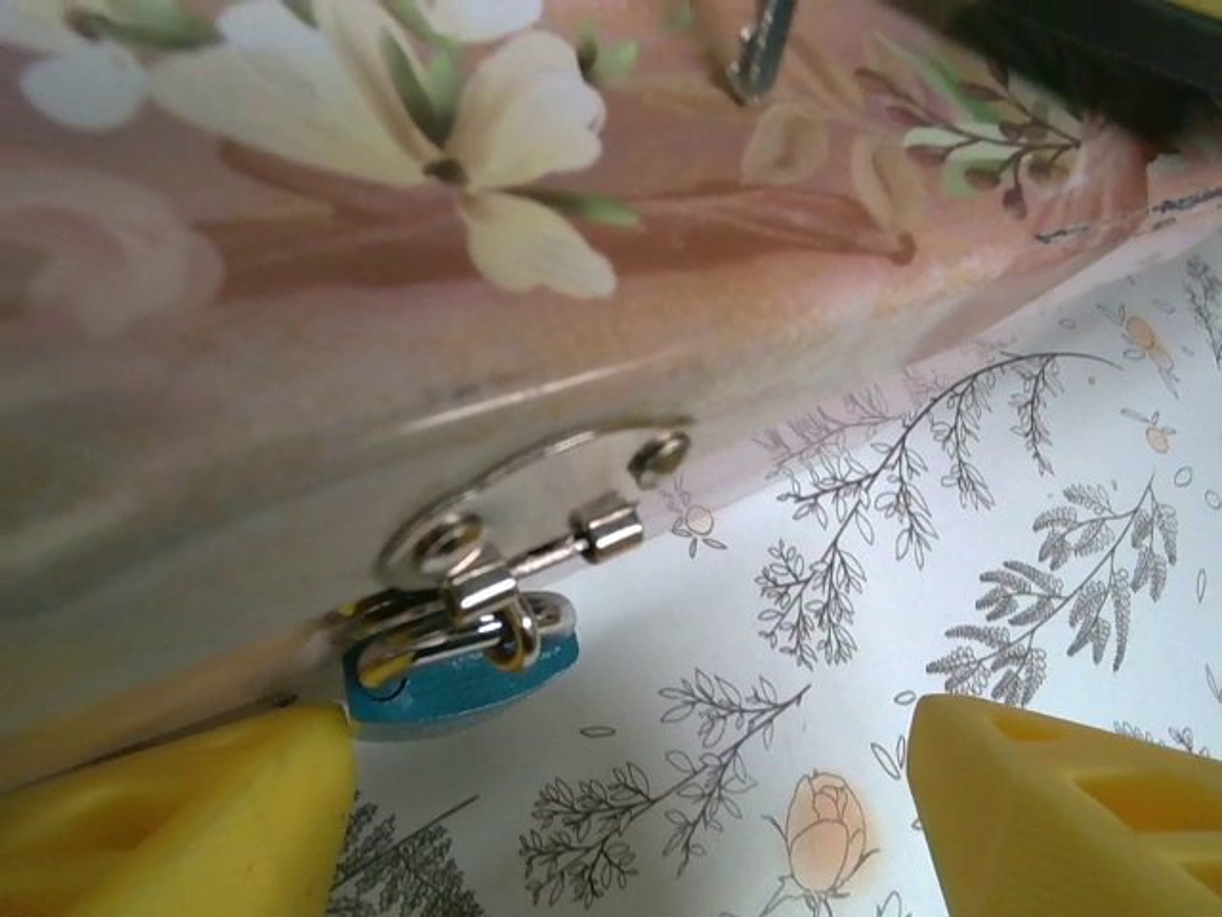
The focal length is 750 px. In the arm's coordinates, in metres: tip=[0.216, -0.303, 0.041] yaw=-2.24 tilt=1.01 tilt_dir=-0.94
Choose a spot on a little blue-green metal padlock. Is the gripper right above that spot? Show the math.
Little blue-green metal padlock: at (457, 673)
Going straight down, the gripper lands at: (566, 757)
Error right in the picture ~ -0.023 m
Error up in the picture ~ 0.006 m
Picture right, in the arm's axes = (cos(yaw), sin(yaw)) = (cos(-2.24), sin(-2.24)) = (-0.620, -0.784)
Picture up, in the arm's axes = (-sin(yaw), cos(yaw)) = (0.784, -0.620)
Move = error right * picture right + error up * picture up = -0.023 * (-0.620, -0.784) + 0.006 * (0.784, -0.620) = (0.019, 0.014) m
Goal = tip + move = (0.216, -0.303) + (0.019, 0.014) = (0.235, -0.289) m
Distance to move = sqrt(0.019**2 + 0.014**2) = 0.024 m
Lined up (within 0.02 m)? 0.024 >= 0.02, so no
